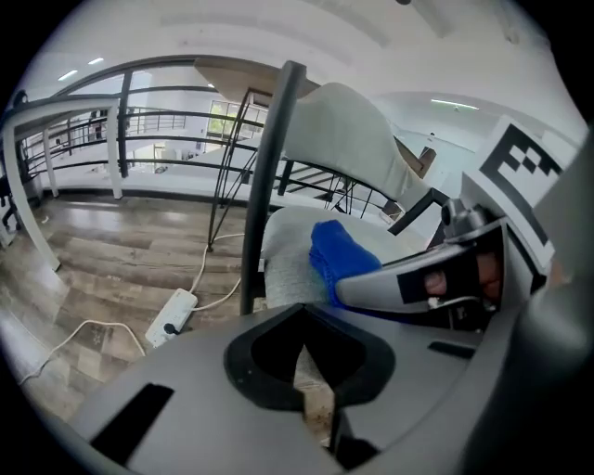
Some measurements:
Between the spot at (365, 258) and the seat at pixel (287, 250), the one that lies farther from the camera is the seat at pixel (287, 250).
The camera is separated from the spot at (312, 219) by 27.4 centimetres.
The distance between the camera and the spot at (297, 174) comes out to 253.9 centimetres.
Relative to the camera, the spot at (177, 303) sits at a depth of 37.2 centimetres.
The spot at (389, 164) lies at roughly 38.9 centimetres from the camera.
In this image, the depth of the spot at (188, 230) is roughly 67.3 centimetres.
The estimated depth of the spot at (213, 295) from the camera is 47.7 centimetres.
